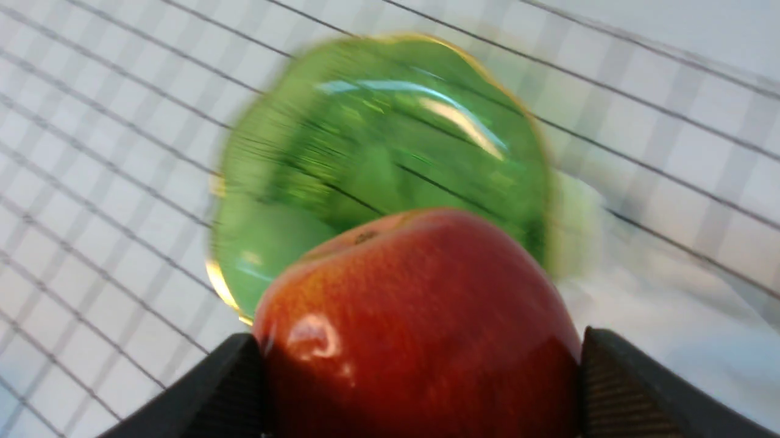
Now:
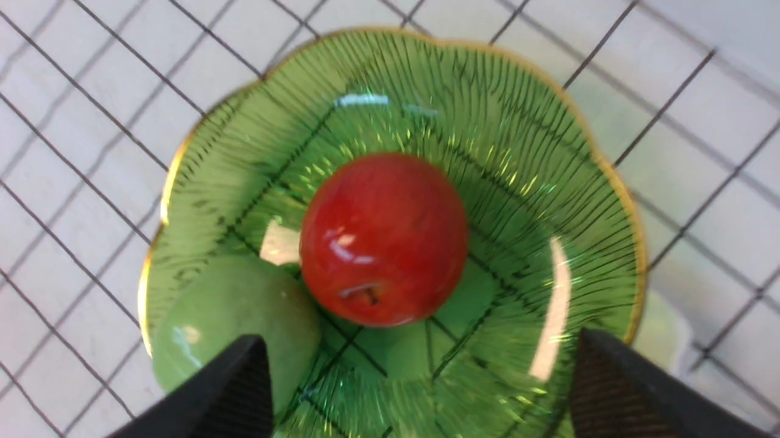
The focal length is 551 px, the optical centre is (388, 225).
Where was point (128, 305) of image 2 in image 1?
[200, 276]
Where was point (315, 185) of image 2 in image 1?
[324, 162]
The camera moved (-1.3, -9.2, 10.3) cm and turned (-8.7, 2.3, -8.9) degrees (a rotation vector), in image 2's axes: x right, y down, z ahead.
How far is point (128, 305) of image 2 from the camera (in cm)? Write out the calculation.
Match in image 1: (200, 276)
Lens distortion: small
With the camera's turn undone = (200, 276) rotated by (8.7, -2.3, 8.9) degrees = (175, 161)
Disparity in y = 161 − 305 = -144 px
Pixels from centre = 161 − 225 = -64 px
Depth = (focal length × move down − pixels from centre × move ahead) ÷ disparity = (551 × (-9.2) − (-64) × 10.3) ÷ (-144) = (-5069.2 − (-659.2)) ÷ (-144) = -4410 ÷ (-144) = 30.6 cm
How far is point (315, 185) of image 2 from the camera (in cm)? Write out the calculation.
Match in image 1: (324, 162)
Lens distortion: small
With the camera's turn undone = (324, 162) rotated by (8.7, -2.3, 8.9) degrees = (317, 63)
Disparity in y = 63 − 185 = -122 px
Pixels from centre = 63 − 225 = -162 px
Depth = (focal length × move down − pixels from centre × move ahead) ÷ disparity = (551 × (-9.2) − (-162) × 10.3) ÷ (-122) = (-5069.2 − (-1668.6)) ÷ (-122) = -3400.6 ÷ (-122) = 27.9 cm
